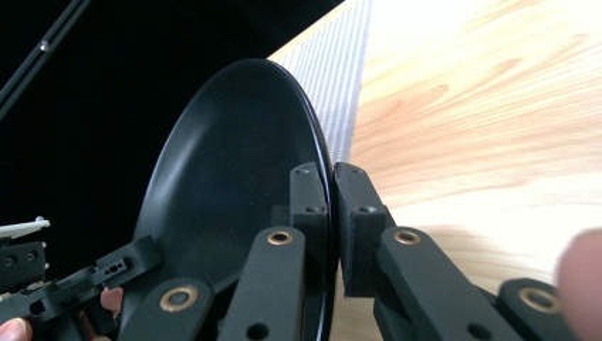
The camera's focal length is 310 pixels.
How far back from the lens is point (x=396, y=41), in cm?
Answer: approximately 32.9 cm
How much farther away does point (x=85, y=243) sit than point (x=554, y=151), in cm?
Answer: approximately 92.3 cm
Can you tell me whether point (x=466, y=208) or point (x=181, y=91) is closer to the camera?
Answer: point (x=466, y=208)
